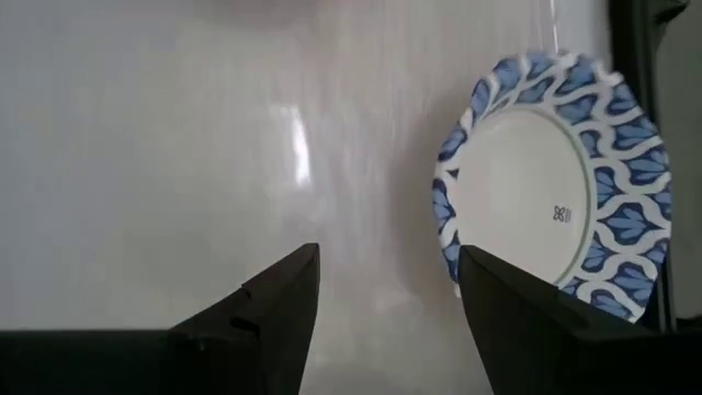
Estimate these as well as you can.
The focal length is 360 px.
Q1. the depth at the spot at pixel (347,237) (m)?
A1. About 0.22 m.

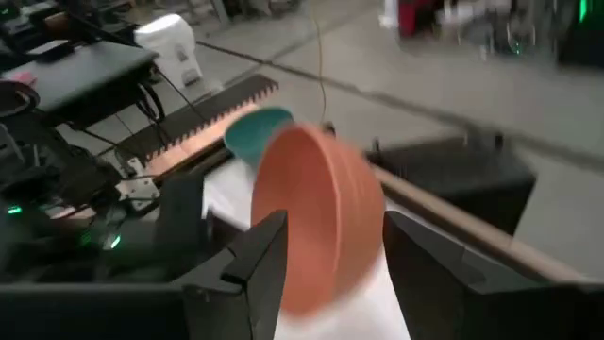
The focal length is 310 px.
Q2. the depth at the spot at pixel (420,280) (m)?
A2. About 0.08 m.

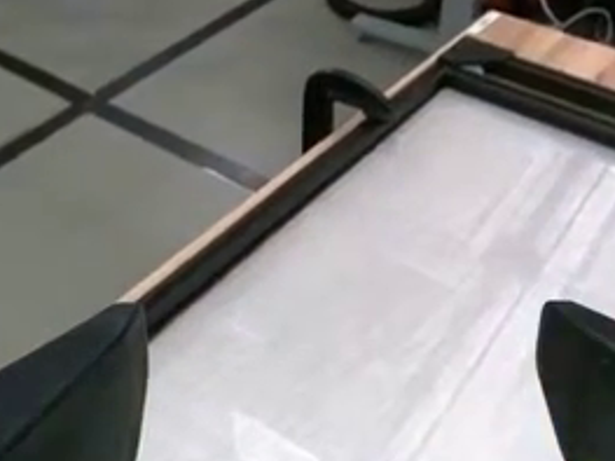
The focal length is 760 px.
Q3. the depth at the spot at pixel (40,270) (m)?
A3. About 1.53 m.

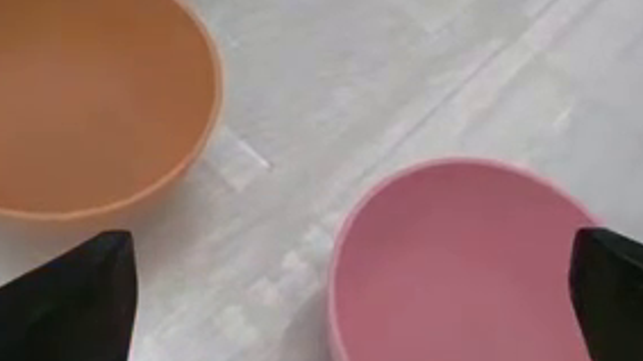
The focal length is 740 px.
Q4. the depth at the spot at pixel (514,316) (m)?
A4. About 0.38 m.

